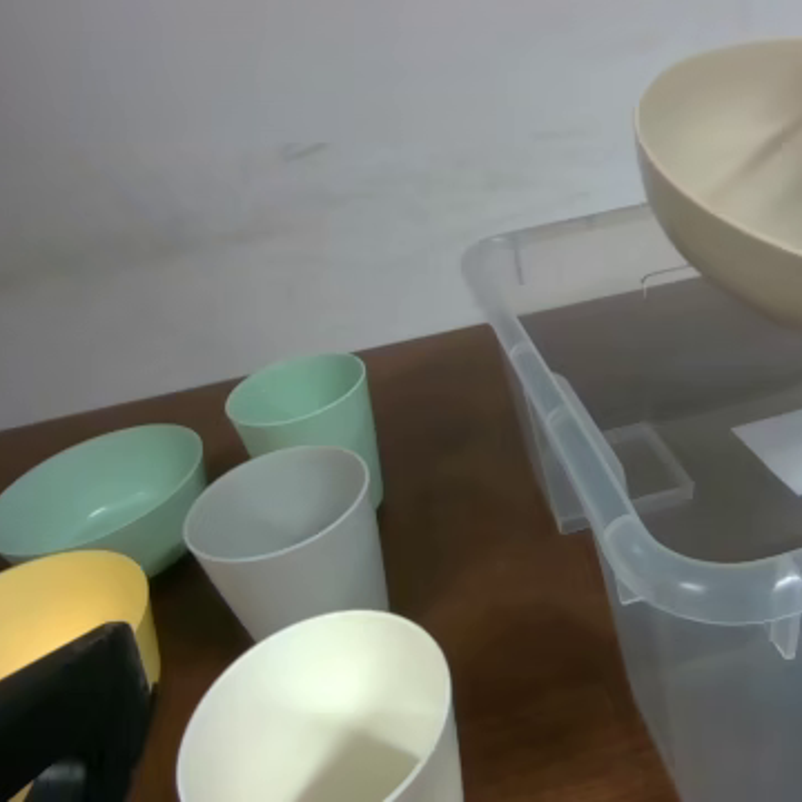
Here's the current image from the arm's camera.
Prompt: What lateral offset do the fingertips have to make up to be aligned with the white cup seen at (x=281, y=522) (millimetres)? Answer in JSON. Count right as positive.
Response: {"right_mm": -100}

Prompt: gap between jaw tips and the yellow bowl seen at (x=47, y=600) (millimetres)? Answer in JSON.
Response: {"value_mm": 330}

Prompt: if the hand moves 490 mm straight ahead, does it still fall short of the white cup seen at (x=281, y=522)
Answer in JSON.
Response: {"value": false}

